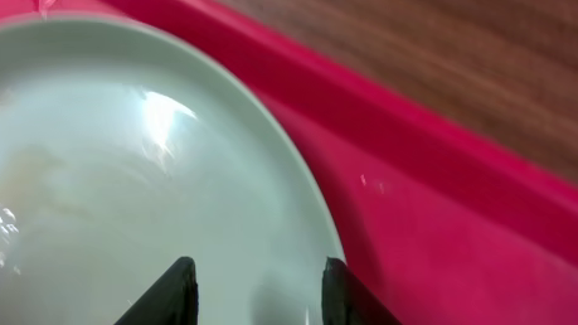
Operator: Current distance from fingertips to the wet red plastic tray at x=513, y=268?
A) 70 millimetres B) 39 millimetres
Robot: A) 70 millimetres
